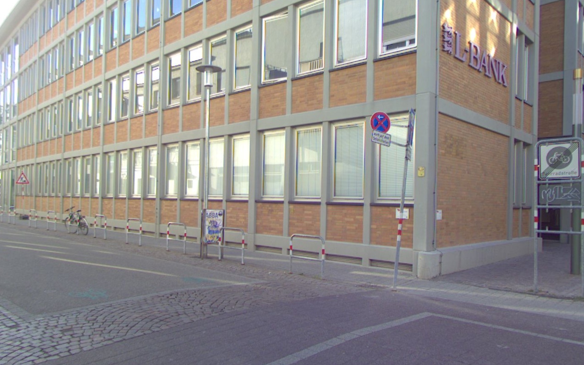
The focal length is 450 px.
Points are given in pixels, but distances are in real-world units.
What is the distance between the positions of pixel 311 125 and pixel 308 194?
1767mm

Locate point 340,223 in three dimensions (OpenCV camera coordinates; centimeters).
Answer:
(116, 98, 1126)

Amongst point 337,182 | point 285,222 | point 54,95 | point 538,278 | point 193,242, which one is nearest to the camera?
point 538,278

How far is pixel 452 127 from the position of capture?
35.6 ft

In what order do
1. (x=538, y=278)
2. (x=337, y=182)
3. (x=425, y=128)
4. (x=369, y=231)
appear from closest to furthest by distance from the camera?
(x=538, y=278), (x=425, y=128), (x=369, y=231), (x=337, y=182)

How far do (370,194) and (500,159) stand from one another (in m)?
4.73

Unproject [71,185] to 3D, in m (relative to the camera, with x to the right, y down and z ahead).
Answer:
(-11.43, 0.15, 22.51)

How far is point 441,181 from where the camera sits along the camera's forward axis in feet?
34.1

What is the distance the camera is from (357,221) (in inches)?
432

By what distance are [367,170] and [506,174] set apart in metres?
5.17

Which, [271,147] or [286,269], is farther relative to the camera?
[271,147]

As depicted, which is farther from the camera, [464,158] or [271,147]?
[271,147]

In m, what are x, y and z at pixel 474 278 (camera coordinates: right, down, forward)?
(3.56, 1.82, 9.33)

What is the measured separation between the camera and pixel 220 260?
11.0 metres

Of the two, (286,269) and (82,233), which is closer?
(286,269)

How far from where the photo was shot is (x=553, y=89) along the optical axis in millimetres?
20432

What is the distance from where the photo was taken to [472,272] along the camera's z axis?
10.2 metres

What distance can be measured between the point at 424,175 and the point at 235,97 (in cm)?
652

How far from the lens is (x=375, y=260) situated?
10678mm

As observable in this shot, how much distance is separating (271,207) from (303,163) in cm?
152

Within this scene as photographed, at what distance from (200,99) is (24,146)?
20.7 m

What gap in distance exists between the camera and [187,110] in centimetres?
1556

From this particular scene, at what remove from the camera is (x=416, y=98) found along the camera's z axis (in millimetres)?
10089
